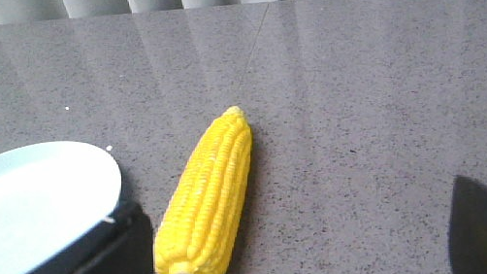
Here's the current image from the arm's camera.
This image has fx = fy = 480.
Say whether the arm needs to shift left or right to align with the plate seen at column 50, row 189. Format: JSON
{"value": "left"}
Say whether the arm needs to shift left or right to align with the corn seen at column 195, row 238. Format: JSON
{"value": "left"}
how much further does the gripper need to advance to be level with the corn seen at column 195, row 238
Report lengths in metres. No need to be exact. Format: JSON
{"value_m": 0.14}
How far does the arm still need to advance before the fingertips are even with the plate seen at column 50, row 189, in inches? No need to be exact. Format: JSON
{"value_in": 10}
